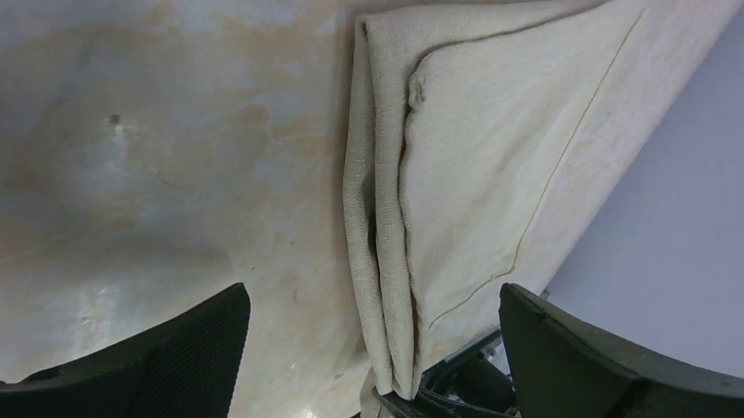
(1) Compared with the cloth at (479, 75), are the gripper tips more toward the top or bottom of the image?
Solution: The gripper tips are nearer the bottom of the image than the cloth at (479, 75).
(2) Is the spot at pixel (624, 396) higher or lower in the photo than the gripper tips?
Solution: In the photo, the spot at pixel (624, 396) appears lower than the gripper tips.
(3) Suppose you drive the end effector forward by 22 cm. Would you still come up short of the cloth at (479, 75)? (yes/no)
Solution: no
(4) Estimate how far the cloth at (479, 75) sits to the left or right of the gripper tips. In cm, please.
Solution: Best guess: 4.7 cm right.
